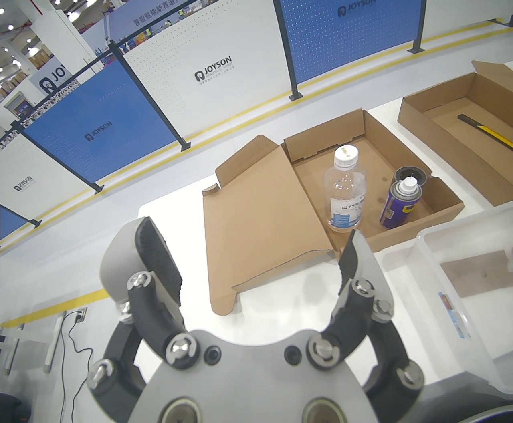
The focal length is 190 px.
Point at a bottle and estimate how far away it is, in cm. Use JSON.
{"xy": [344, 193], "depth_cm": 28.9}
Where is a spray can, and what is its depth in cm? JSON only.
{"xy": [400, 203], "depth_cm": 29.5}
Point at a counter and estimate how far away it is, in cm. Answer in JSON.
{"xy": [288, 305], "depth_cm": 35.5}
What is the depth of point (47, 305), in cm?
172.3
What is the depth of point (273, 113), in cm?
213.5
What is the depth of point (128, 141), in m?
2.29
